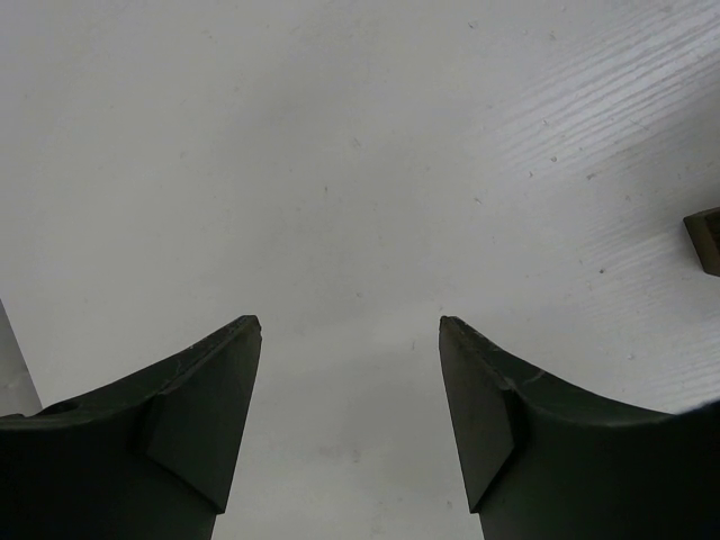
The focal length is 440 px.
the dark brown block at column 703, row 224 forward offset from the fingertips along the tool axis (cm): 5
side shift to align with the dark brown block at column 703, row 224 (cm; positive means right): 15
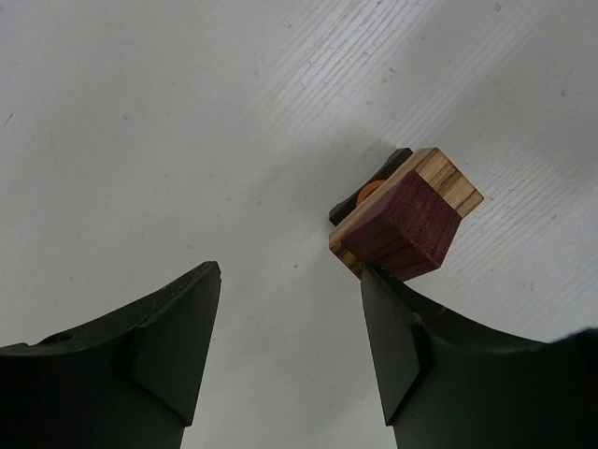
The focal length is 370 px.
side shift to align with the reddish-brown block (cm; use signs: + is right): 4
